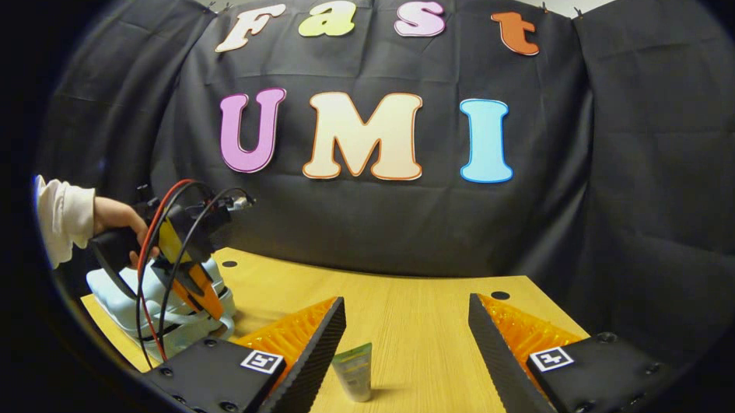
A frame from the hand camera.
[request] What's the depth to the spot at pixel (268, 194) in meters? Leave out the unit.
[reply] 0.780
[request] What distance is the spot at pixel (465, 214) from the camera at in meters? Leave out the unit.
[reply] 0.730
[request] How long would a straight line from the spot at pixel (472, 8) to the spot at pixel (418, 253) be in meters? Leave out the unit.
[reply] 1.126
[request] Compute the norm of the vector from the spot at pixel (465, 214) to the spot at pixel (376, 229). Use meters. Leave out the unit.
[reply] 0.280
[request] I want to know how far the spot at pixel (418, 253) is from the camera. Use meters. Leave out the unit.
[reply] 0.768
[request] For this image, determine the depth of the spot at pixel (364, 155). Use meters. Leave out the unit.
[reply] 0.734
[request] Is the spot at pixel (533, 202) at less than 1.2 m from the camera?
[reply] yes
